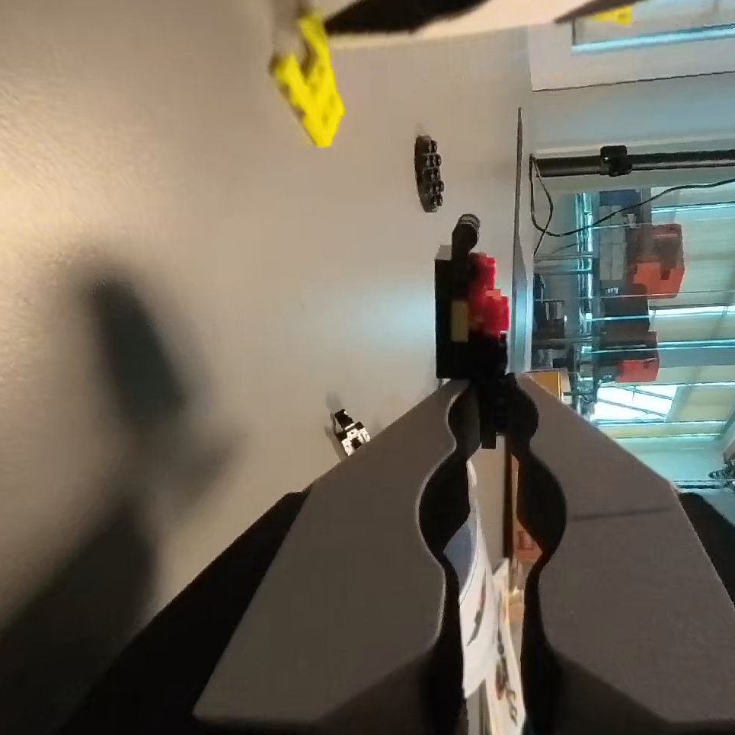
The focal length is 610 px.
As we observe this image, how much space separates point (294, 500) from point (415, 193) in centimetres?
20.3

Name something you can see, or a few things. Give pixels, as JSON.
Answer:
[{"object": "printed booklet", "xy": [480, 611]}]

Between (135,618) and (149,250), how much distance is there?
2.40 inches

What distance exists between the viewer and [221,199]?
5.40 inches

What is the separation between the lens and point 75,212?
0.10 m

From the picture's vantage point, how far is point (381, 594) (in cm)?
7.8

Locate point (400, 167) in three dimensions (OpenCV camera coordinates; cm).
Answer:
(1.6, -7.8, 25.4)

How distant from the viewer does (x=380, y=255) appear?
226mm

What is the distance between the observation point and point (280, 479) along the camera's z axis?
15.2 centimetres

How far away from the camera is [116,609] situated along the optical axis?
102 mm

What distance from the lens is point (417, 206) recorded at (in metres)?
0.28

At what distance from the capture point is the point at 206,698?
0.224ft

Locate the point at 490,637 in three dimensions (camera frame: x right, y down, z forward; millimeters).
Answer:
(62, 138, 293)
